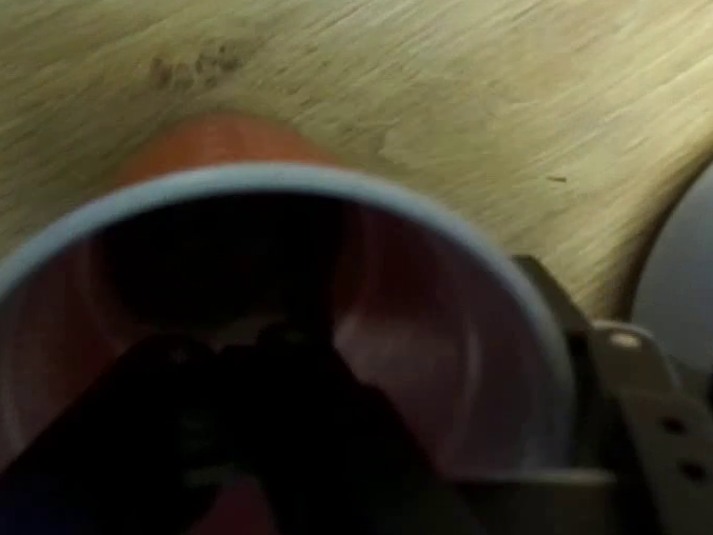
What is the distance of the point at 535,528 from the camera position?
92 mm

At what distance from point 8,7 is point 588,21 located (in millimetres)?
154

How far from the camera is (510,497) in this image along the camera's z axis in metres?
0.097

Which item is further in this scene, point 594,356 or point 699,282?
point 699,282

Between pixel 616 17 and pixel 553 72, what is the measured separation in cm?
2.1

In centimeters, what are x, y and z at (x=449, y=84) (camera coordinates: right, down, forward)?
(2.5, -5.0, 21.5)

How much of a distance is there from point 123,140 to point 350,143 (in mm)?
62

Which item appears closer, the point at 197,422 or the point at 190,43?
the point at 197,422

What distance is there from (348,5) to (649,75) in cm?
8.8

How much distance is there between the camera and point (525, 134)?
225 millimetres

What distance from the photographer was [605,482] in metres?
0.102

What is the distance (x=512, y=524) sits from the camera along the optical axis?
93mm

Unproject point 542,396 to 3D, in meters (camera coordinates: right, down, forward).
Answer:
(0.034, 0.023, 0.148)

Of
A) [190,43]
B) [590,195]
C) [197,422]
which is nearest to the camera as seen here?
[197,422]

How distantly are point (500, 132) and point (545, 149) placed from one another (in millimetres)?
14

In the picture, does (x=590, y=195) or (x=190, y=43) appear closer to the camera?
(x=190, y=43)

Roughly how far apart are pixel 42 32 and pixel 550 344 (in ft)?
0.471

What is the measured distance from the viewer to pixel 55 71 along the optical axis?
0.631 ft

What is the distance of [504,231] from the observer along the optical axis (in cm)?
23.5

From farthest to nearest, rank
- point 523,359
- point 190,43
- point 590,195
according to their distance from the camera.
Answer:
point 590,195 → point 190,43 → point 523,359

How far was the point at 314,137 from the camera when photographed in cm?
21.2

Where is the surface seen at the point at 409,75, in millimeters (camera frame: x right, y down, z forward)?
(14, -53, 212)

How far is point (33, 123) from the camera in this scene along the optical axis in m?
0.196
